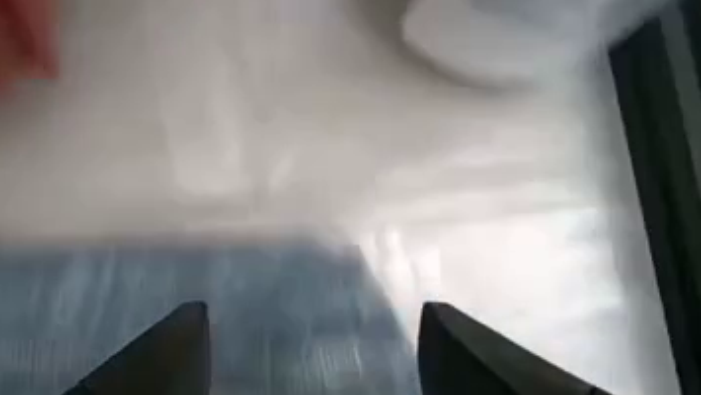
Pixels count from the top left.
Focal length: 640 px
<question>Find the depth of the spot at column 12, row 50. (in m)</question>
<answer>The camera is 0.125 meters from the spot at column 12, row 50.</answer>
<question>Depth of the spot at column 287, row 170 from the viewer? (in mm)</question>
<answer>The spot at column 287, row 170 sits about 158 millimeters away.</answer>
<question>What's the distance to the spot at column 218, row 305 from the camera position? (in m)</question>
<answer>Close to 0.146 meters.</answer>
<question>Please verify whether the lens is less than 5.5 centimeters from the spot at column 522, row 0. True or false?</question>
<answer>False.</answer>
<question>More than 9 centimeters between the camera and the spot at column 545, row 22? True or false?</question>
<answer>True.</answer>
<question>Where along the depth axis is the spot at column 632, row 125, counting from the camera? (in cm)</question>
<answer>Close to 17.9 centimeters.</answer>
